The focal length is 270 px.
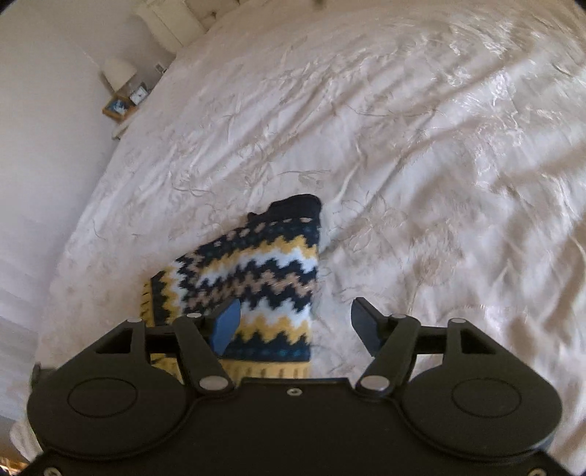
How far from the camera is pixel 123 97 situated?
4.340 ft

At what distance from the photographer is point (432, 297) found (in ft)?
0.62

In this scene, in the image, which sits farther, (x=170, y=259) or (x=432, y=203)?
(x=170, y=259)

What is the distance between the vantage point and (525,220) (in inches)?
6.79

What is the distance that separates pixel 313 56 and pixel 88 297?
671mm

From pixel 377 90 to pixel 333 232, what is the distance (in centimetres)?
22.4

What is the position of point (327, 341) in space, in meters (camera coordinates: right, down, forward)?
(0.026, 0.083, 0.216)

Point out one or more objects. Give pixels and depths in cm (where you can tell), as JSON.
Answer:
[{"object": "embroidered bedspread", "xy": [421, 147], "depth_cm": 25.3}, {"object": "sweater", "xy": [256, 271]}, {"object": "bedside table", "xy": [121, 128]}, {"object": "white wall", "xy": [44, 128]}]

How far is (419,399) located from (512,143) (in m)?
0.28

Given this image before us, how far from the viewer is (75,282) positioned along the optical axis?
0.47m

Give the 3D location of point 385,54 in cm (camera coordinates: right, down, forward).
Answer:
(15.2, -32.3, 37.0)

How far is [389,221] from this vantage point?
9.40 inches

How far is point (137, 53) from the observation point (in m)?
1.20

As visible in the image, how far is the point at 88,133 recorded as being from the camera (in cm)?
120.3

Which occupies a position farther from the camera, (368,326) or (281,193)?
(281,193)

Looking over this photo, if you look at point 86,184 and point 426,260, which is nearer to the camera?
point 426,260

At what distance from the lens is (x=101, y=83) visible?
4.104 feet

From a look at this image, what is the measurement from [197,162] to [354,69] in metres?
0.31
